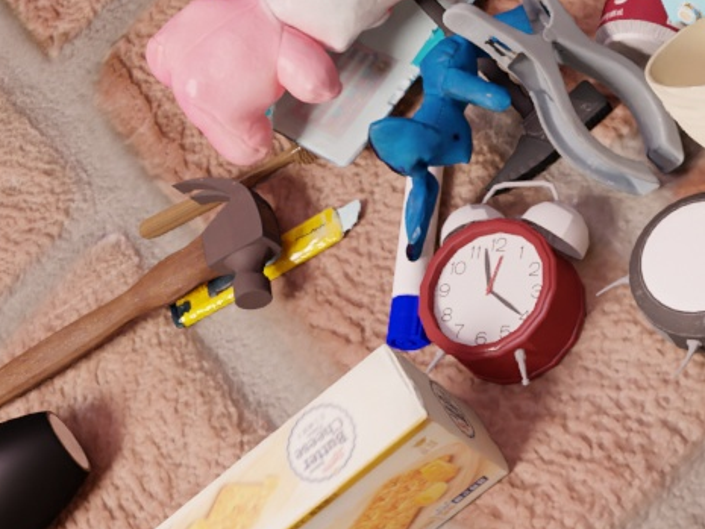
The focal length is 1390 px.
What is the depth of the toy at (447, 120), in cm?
85.6
